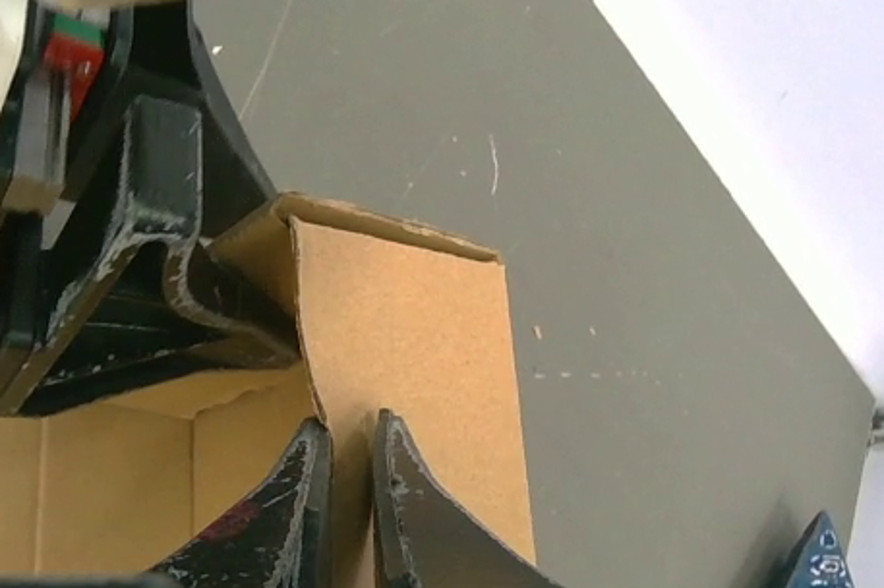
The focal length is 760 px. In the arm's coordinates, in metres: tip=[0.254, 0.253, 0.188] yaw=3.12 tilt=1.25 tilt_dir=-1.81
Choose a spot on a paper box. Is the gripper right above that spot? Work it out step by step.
Paper box: at (403, 323)
Spot straight below the gripper: (104, 498)
Gap right in the image ≈ 0.010 m
Gap up in the image ≈ 0.023 m
Image right, in the arm's axes = (cos(yaw), sin(yaw)) = (cos(3.12), sin(3.12)) = (-1.000, 0.022)
Image up, in the arm's axes = (-sin(yaw), cos(yaw)) = (-0.022, -1.000)
Move = gap right × image right + gap up × image up = 0.010 × (-1.000, 0.022) + 0.023 × (-0.022, -1.000) = (-0.011, -0.023) m
Goal = tip + move = (0.254, 0.253) + (-0.011, -0.023) = (0.243, 0.230) m
Distance to move = √((-0.011)² + (-0.023)²) = 0.025 m
Lined up (within 0.02 m)? 0.025 ≥ 0.02, so no
